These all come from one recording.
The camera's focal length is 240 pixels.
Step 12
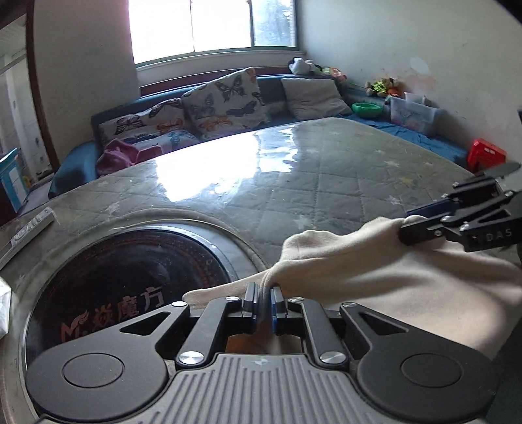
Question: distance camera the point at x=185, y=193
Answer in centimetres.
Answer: Roughly 31.6 centimetres

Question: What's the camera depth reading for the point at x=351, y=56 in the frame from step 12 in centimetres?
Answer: Roughly 202.2 centimetres

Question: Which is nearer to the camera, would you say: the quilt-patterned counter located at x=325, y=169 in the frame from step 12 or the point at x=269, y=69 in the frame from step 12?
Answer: The quilt-patterned counter located at x=325, y=169 in the frame from step 12

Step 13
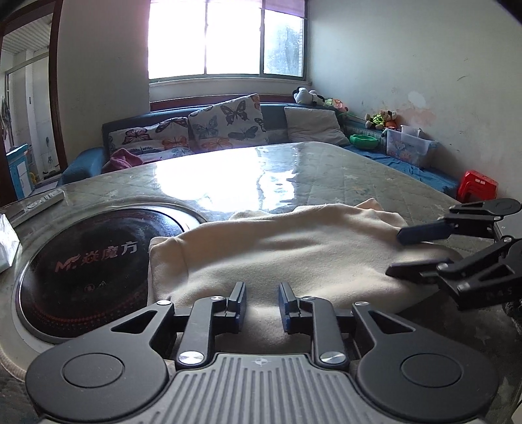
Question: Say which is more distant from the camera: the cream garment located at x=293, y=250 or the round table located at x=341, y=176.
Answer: The round table

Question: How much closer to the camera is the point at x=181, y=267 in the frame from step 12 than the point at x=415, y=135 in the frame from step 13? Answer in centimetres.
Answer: 148.2 centimetres

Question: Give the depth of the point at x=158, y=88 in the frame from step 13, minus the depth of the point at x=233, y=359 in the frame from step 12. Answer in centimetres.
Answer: 200.6 centimetres

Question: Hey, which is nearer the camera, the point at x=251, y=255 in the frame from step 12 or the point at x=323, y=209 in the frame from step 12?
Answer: The point at x=251, y=255 in the frame from step 12

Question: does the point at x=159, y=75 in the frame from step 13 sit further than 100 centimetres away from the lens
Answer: Yep

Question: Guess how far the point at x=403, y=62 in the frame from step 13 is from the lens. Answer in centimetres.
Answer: Roughly 162.8 centimetres

